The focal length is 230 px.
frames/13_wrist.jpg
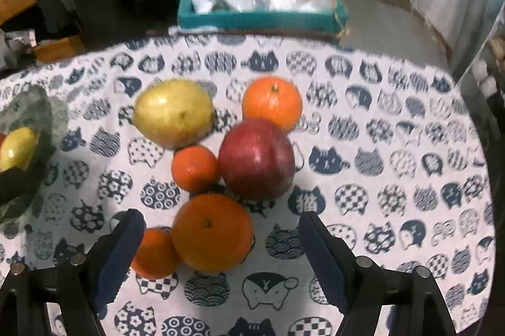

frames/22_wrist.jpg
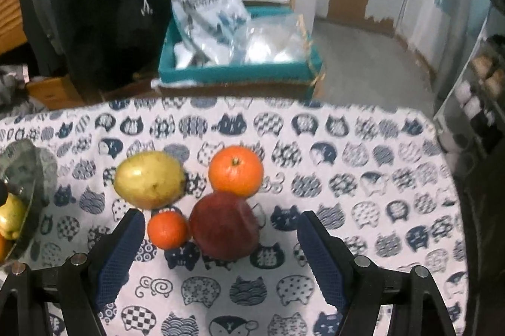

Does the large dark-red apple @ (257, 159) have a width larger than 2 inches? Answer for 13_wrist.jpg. yes
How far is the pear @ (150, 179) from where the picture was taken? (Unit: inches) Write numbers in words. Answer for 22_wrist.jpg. nine inches
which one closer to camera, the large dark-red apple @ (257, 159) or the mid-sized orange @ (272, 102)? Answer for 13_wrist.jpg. the large dark-red apple
